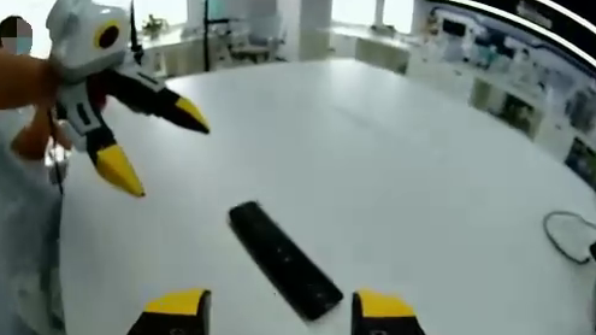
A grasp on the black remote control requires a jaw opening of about 4.2 cm.
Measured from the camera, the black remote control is 21.7 cm away.
